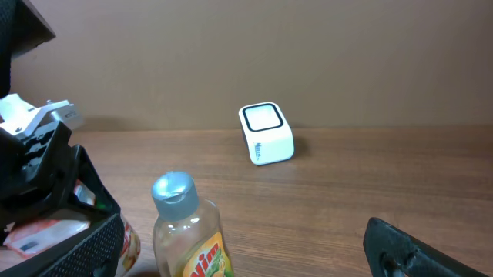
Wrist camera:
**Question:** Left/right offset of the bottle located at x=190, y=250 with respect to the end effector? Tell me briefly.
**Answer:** Maybe 4.0 cm to the left.

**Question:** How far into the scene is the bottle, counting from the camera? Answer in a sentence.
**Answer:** The bottle sits about 18.6 cm away.

